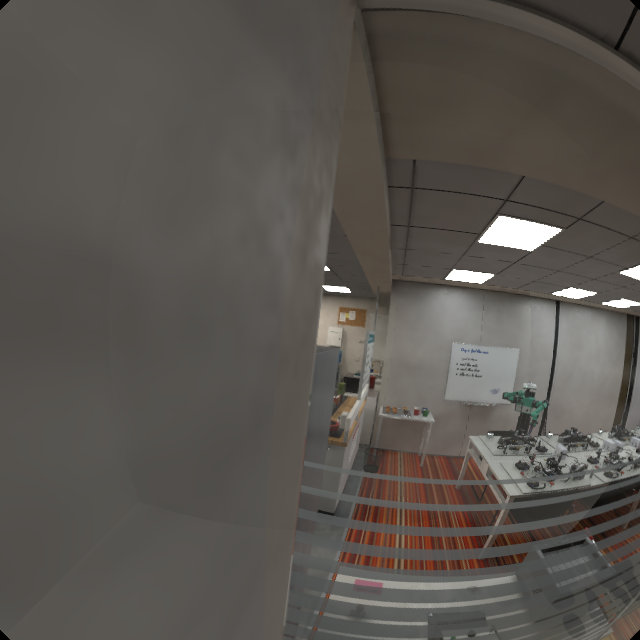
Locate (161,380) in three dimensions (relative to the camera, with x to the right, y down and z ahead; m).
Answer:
(-0.062, 0.024, 0.090)

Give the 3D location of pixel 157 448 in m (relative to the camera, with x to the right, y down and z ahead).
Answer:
(-0.066, 0.052, 0.086)

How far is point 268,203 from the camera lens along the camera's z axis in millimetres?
157

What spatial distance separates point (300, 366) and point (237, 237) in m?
0.150

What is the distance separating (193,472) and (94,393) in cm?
7.1

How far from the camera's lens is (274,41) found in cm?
11.3

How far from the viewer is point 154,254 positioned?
8.1cm

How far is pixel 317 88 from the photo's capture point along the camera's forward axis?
0.202 meters

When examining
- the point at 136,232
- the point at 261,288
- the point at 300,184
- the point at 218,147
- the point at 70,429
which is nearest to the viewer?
the point at 70,429

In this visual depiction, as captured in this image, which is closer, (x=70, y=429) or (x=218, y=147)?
(x=70, y=429)

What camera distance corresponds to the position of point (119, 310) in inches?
2.74

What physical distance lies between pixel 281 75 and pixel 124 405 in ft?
0.717

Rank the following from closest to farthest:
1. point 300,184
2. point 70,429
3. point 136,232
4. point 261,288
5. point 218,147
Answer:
point 70,429 < point 136,232 < point 218,147 < point 261,288 < point 300,184

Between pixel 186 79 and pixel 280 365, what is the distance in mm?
192

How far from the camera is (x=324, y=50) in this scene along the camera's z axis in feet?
0.656

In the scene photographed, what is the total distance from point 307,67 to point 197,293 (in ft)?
0.771

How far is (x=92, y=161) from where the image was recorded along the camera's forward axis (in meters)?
0.048

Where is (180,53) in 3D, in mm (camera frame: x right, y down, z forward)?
(-56, -108, 59)

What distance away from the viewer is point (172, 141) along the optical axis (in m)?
0.075

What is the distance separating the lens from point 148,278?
80 mm

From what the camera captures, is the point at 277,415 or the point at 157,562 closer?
the point at 157,562

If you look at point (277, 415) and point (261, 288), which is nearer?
point (261, 288)

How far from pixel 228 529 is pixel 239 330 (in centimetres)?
13.6
